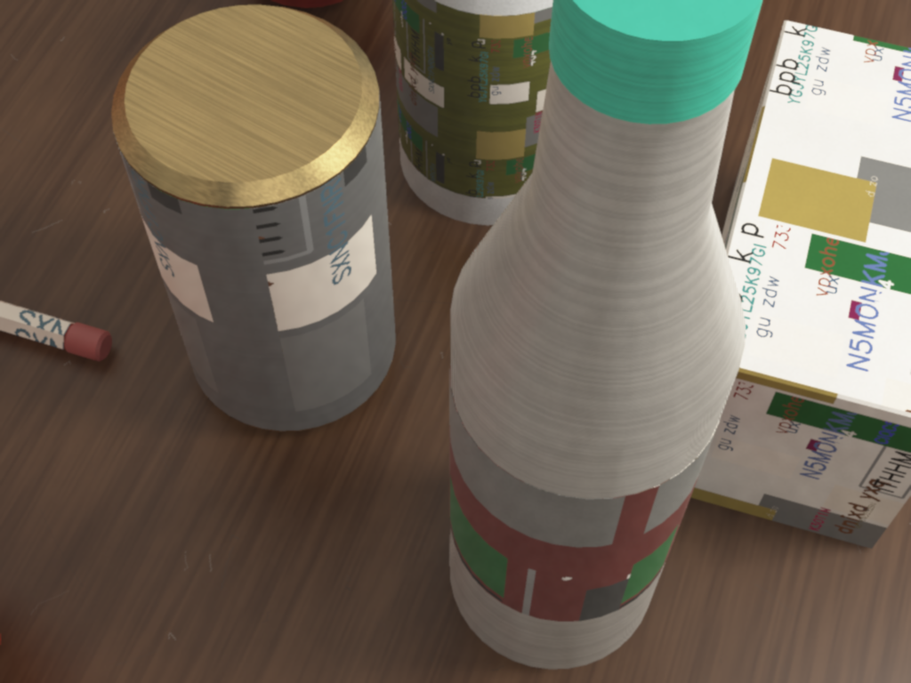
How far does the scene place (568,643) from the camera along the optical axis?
13.60 inches

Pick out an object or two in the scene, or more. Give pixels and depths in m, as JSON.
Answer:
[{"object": "can", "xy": [265, 209], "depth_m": 0.304}]

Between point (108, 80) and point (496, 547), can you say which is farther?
point (108, 80)

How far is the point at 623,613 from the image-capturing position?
338mm

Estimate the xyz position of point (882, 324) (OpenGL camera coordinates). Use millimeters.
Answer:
(110, 4, -333)

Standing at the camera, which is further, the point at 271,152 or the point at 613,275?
the point at 271,152

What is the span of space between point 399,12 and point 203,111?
9.7cm

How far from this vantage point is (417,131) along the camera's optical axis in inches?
16.59

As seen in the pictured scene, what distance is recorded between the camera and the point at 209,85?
12.45 inches

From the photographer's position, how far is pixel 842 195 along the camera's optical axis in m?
0.355

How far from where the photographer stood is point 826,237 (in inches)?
13.69

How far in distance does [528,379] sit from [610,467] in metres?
0.027

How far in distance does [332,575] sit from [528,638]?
2.58 inches

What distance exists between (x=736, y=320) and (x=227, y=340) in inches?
6.22

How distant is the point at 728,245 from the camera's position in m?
0.347

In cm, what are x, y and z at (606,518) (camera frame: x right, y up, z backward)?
(3.2, -3.8, -27.5)

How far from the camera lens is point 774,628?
1.217 ft

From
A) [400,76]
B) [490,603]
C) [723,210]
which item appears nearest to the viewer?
[490,603]
